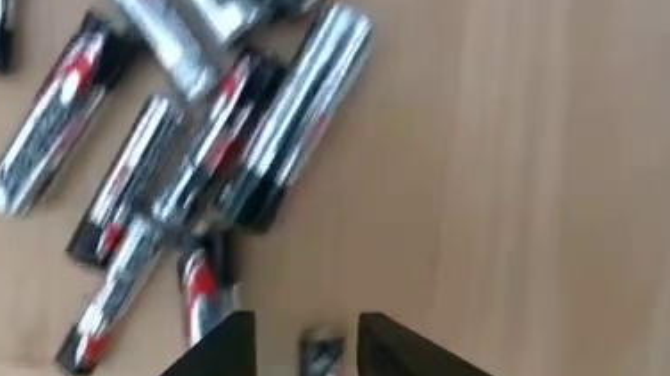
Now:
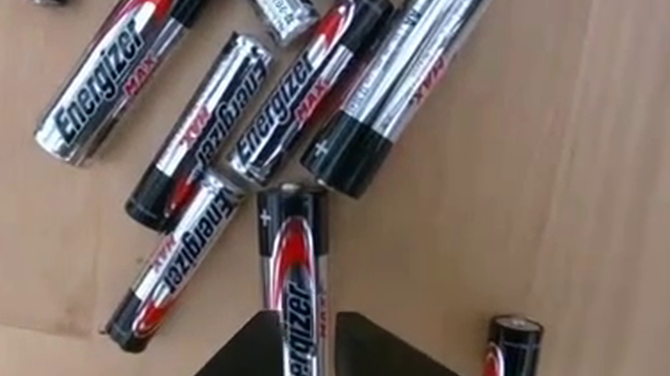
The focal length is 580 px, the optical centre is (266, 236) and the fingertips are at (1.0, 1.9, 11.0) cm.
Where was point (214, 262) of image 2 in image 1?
[147, 295]
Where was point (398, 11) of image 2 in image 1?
[286, 71]
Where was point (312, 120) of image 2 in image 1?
[221, 167]
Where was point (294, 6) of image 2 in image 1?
[198, 71]
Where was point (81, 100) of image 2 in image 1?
[18, 161]
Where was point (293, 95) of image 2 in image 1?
[201, 148]
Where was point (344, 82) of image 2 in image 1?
[245, 134]
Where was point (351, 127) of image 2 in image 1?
[253, 172]
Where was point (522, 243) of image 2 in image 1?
[420, 264]
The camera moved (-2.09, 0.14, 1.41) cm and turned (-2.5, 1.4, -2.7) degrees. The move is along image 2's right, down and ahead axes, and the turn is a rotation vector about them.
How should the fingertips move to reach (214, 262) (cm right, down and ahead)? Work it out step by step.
Same point in image 1: (147, 295)
Lens distortion: small
Without the rotation = (147, 295) rotated by (2.5, -1.4, 2.7) degrees = (131, 264)
Shift in x = 131 - 214 = -83 px
Pixels from centre = 131 - 266 = -135 px
Depth = (focal length * move right - pixels from centre * move ahead) / shift = (580 * (-2.09) - (-135) * 1.41) / (-83) = (-1212.2 - (-190.35)) / (-83) = -1021.85 / (-83) = 12.3 cm
Right of the camera = (x - centre x) * depth / focal length = (214 - 266) * 12.3 / 580 = -1.1 cm
Down from the camera = (y - centre y) * depth / focal length = (262 - 236) * 12.3 / 580 = 0.6 cm
Offset = (right, down, depth) - fingertips = (-1.1, 0.6, 12.3) - (1.0, 1.9, 11.0) = (-2.1, -1.3, 1.3) cm
Would closing now pinch that exact spot? no
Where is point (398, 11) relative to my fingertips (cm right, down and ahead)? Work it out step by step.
Same point in image 1: (286, 71)
Lens distortion: small
Without the rotation = (286, 71) rotated by (2.5, -1.4, 2.7) degrees = (280, 44)
Shift in x = 280 - 398 = -118 px
Pixels from centre = 280 - 266 = 14 px
Depth = (focal length * move right - pixels from centre * move ahead) / shift = (580 * (-2.09) - 14 * 1.41) / (-118) = (-1212.2 - 19.74) / (-118) = -1231.94 / (-118) = 10.4 cm
Right of the camera = (x - centre x) * depth / focal length = (398 - 266) * 10.4 / 580 = 2.4 cm
Down from the camera = (y - centre y) * depth / focal length = (11 - 236) * 10.4 / 580 = -4.0 cm
Offset = (right, down, depth) - fingertips = (2.4, -4.0, 10.4) - (1.0, 1.9, 11.0) = (1.4, -5.9, -0.6) cm
Would closing now pinch that exact spot? no
